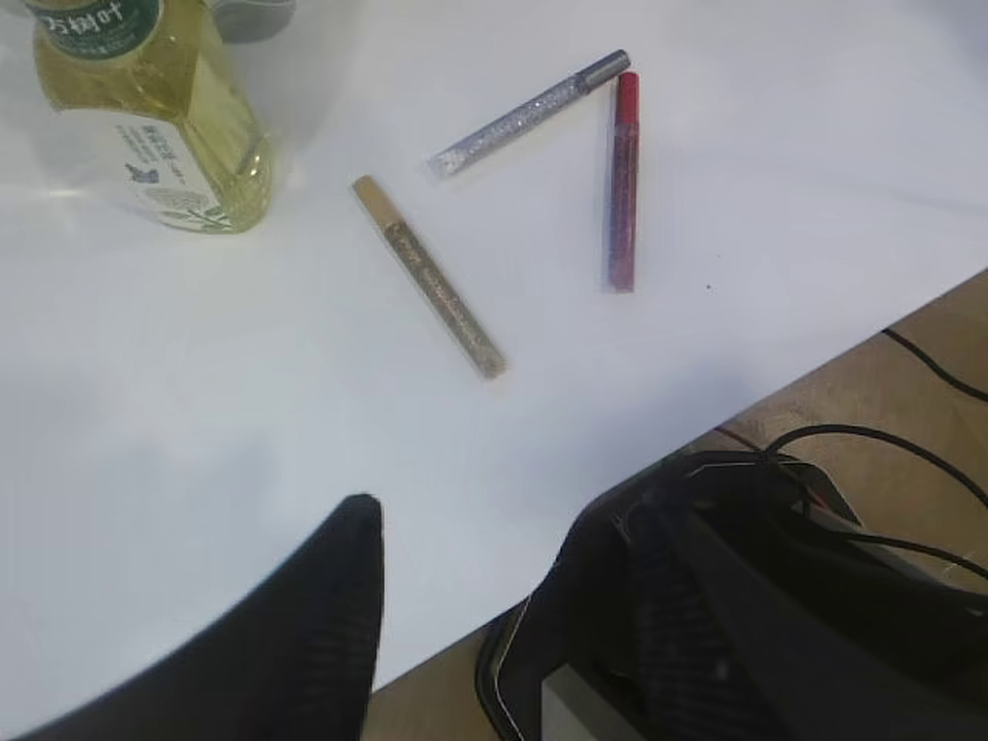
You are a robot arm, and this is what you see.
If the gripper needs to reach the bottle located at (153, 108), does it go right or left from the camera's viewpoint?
Left
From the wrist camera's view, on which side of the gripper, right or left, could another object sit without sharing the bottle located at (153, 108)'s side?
Right
